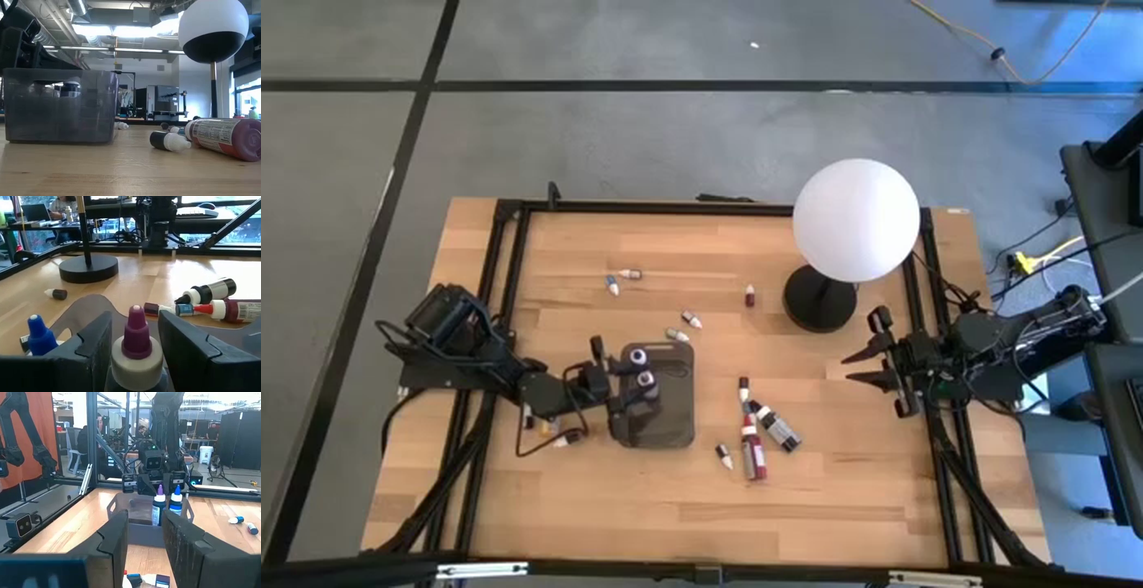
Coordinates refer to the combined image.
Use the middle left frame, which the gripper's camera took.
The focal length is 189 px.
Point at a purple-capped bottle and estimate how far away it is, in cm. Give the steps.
Position in the image: (136, 348)
Opposite edges: (112, 348), (161, 348)
Size in pixels = 161 - 112 = 49 px
Actual size ≈ 2.4 cm
Depth = focal length · actual size / size in pixels = 189 · 2.4 / 49 = 9.3 cm
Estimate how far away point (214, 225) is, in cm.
82.7
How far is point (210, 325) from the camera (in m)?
0.275
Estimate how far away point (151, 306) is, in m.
0.303
